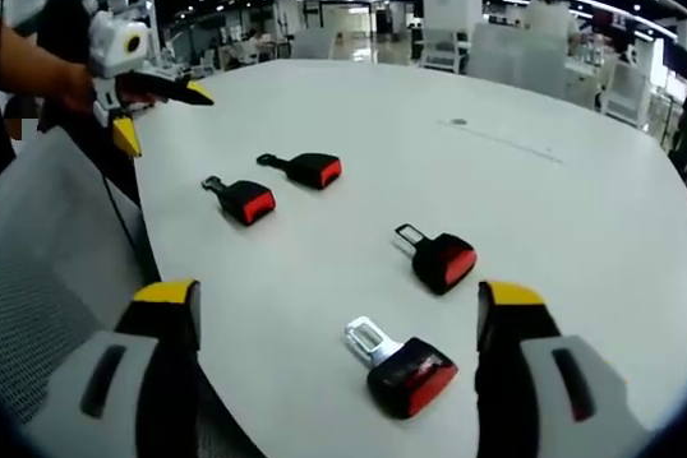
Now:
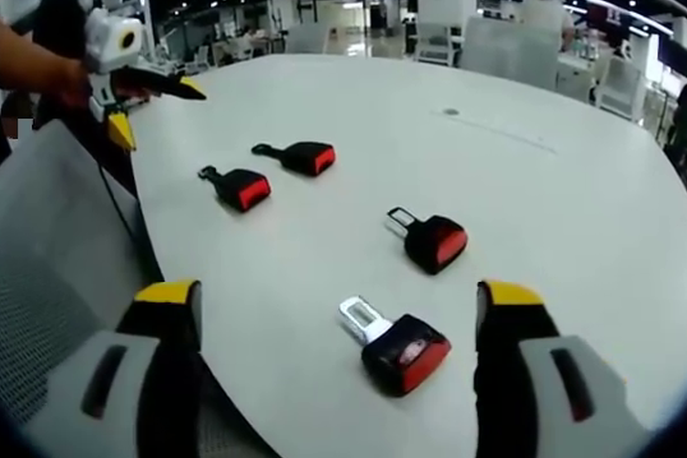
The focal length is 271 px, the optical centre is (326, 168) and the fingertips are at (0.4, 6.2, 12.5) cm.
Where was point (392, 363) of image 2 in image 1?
[398, 387]
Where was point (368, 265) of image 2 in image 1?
[374, 284]
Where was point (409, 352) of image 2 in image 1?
[415, 376]
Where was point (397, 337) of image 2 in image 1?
[404, 360]
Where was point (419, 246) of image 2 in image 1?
[427, 265]
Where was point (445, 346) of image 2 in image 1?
[451, 369]
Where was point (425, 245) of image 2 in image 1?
[434, 264]
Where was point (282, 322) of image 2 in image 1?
[287, 341]
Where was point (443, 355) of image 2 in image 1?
[450, 378]
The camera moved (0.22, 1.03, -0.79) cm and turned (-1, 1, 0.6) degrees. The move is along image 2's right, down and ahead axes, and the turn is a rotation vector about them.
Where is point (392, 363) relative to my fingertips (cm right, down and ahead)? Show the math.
Match in image 1: (398, 387)
Lens distortion: too large to triangulate
Estimated depth ≈ 12.9 cm
Right of the camera ≈ 4.0 cm
Down from the camera ≈ 11.8 cm
From the fingertips = (right, down, depth) - fingertips = (4.0, 11.8, 12.9) - (0.4, 6.2, 12.5) = (3.6, 5.6, 0.4) cm
Between the fingers? no
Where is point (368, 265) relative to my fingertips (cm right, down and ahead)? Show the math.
Match in image 1: (374, 284)
Lens distortion: too large to triangulate
Estimated depth ≈ 23.3 cm
Right of the camera ≈ 3.8 cm
Down from the camera ≈ 8.9 cm
From the fingertips = (right, down, depth) - fingertips = (3.8, 8.9, 23.3) - (0.4, 6.2, 12.5) = (3.4, 2.7, 10.8) cm
Between the fingers? no
